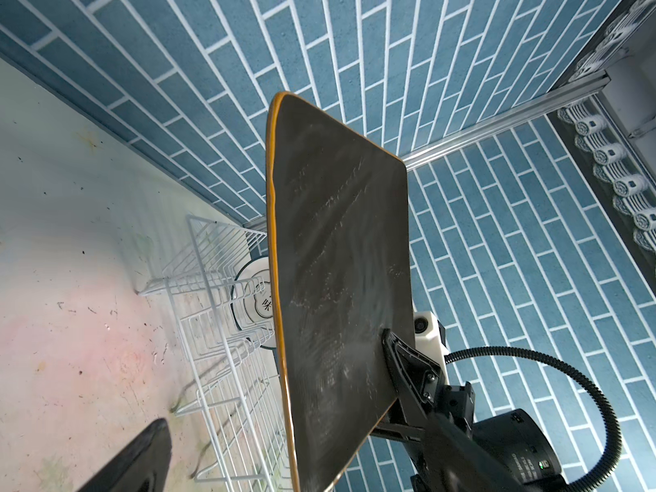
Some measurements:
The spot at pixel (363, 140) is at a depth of 21.6 centimetres.
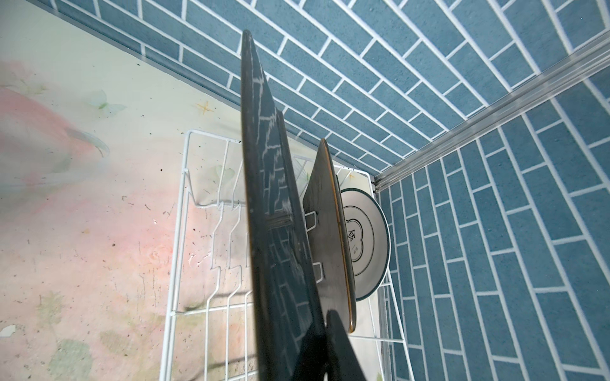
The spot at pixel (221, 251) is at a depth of 35.5 centimetres.
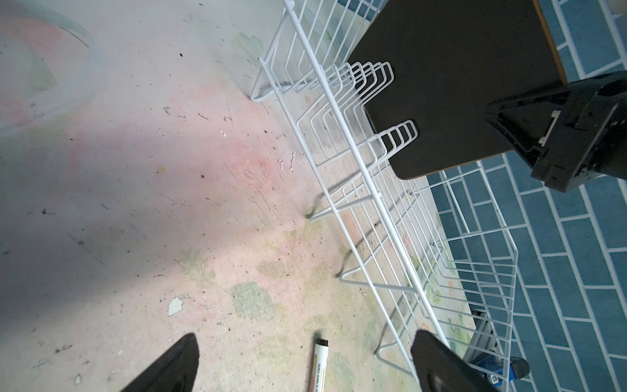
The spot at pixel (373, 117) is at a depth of 34.7 centimetres.
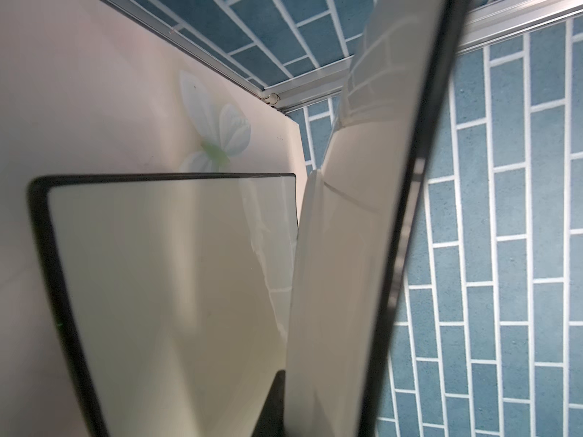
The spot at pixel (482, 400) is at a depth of 36.8 centimetres.
